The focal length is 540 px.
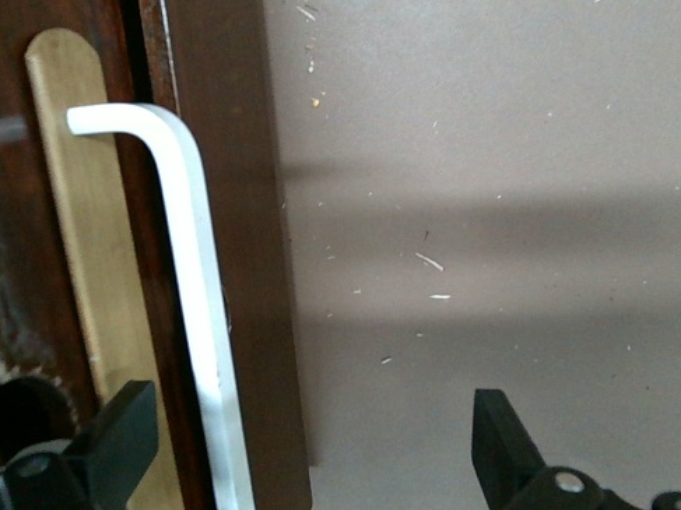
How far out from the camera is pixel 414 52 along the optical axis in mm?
266

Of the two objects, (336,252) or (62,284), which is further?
(336,252)

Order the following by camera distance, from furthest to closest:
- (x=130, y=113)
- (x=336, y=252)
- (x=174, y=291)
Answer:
(x=336, y=252) → (x=174, y=291) → (x=130, y=113)

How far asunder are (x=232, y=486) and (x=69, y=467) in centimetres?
6.6

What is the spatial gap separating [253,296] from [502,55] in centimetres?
16.6

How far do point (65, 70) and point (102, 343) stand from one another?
0.075 metres

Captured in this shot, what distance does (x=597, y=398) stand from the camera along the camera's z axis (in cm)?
30.3

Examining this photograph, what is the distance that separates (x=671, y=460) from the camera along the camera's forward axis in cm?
30.5

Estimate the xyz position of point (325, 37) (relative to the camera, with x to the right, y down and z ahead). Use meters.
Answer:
(-0.008, -0.112, 0.271)

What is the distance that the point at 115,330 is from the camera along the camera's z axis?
0.156 m

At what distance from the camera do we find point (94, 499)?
11.7 centimetres

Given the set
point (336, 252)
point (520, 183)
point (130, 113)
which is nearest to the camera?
point (130, 113)

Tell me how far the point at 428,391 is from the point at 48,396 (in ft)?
0.746

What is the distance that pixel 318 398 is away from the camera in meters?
0.333

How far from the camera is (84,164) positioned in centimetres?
14.5

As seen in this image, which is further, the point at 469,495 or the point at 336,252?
the point at 469,495

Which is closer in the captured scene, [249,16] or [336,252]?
[249,16]

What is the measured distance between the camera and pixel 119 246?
0.159 m

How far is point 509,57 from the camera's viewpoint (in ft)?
0.852

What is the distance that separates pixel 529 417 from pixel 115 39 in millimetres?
280

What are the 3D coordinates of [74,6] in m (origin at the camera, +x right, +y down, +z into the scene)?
(-0.075, -0.071, 0.146)

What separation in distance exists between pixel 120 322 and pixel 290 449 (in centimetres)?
17.1

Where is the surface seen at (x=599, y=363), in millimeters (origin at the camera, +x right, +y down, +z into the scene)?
(138, 58, 297)
